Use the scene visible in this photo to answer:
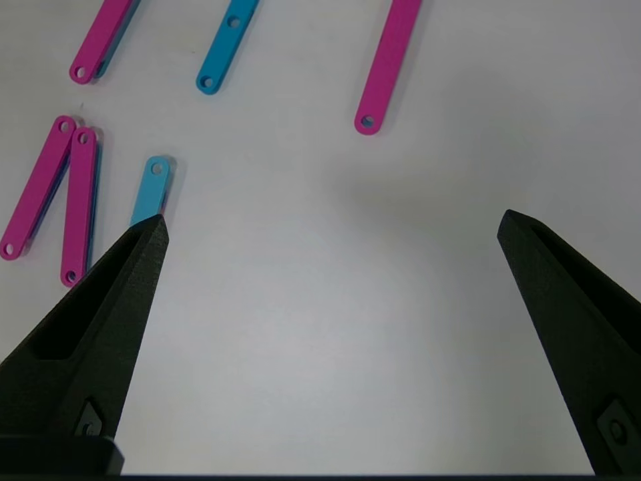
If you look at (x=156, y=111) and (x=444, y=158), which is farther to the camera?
(x=156, y=111)

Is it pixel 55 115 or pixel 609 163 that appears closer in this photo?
pixel 609 163

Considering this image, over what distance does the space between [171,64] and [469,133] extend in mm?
237

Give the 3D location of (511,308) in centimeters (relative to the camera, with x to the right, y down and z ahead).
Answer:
(13.3, 4.8, 30.9)

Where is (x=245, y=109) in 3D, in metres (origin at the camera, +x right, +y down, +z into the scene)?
(-0.059, -0.102, 0.336)

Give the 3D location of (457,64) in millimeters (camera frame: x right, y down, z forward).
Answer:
(98, -127, 320)

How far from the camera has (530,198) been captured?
311mm

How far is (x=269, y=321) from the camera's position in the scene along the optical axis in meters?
0.327

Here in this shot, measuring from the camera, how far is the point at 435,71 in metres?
0.322

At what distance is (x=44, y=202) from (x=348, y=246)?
251mm

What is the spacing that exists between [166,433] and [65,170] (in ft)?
0.758

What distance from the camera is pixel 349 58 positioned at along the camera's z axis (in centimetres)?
32.9

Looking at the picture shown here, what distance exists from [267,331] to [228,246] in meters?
0.071

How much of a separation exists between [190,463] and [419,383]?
0.188 metres

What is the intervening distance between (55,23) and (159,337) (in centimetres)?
27.9

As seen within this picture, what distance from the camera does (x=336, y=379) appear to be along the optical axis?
32.0 centimetres

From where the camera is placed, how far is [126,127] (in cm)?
34.7

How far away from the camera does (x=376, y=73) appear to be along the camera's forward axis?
0.315 m

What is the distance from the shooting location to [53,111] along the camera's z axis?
0.355 metres

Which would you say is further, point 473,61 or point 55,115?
point 55,115

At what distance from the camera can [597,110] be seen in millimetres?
309
